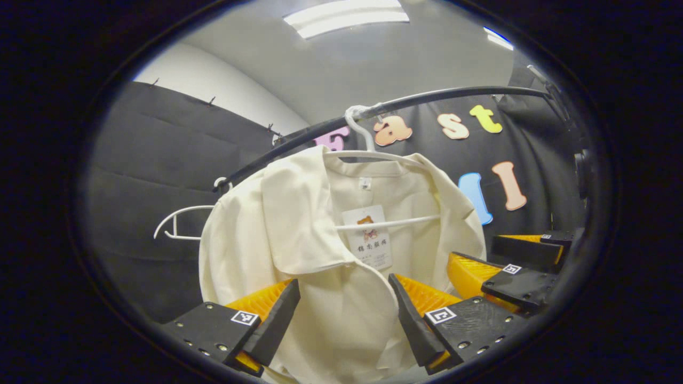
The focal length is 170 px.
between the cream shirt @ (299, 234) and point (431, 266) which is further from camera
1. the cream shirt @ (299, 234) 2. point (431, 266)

2

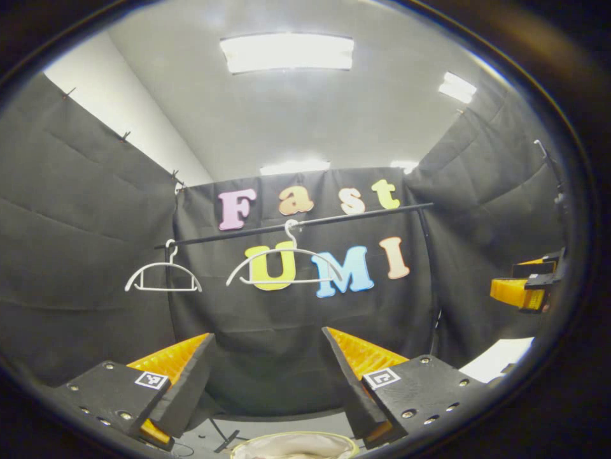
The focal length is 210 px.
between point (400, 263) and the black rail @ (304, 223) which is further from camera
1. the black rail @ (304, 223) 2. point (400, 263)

2

